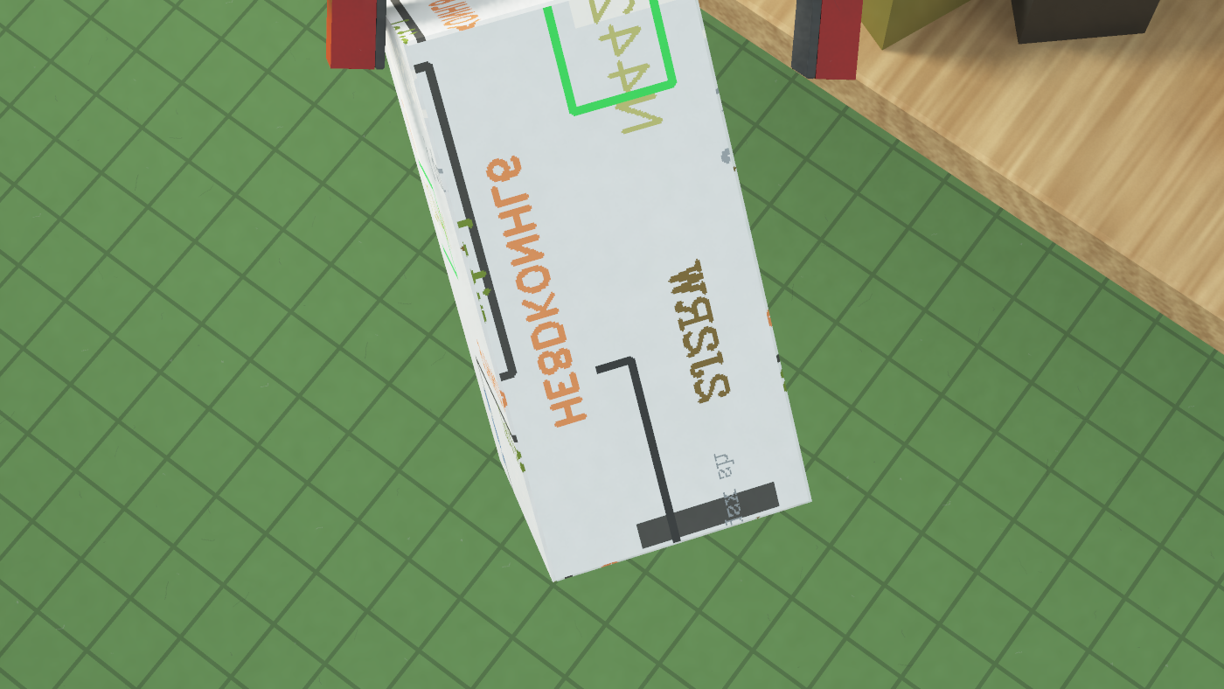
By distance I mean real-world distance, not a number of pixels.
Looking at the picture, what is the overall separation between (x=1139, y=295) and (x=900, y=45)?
135mm

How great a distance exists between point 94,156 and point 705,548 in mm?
567

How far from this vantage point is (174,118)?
1.708 m

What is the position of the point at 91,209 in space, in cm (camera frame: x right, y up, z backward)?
(-40.2, 10.4, -168.5)

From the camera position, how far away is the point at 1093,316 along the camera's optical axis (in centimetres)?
164.2

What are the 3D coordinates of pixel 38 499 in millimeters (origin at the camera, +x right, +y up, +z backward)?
(-424, -115, -1610)

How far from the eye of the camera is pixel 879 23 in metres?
0.842

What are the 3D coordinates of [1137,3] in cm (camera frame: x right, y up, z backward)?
(20.0, 13.0, -83.1)

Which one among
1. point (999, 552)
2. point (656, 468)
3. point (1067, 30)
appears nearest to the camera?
point (656, 468)

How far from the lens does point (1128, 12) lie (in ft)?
2.748

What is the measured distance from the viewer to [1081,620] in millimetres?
1567

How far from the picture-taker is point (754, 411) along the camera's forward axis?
486mm

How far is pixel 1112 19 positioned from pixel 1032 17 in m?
0.033

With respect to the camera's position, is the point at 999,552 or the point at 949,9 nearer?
the point at 949,9

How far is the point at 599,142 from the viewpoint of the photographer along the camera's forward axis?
459mm

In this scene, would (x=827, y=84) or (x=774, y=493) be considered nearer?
(x=774, y=493)

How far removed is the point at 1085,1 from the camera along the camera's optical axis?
0.825m

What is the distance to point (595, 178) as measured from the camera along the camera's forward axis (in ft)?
1.515

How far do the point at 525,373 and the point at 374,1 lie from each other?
3.44 inches

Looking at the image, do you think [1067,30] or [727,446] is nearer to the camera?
[727,446]

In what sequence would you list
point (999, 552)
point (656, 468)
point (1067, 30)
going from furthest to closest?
point (999, 552)
point (1067, 30)
point (656, 468)

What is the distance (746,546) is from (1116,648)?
0.274 metres

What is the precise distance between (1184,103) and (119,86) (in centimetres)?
107.0
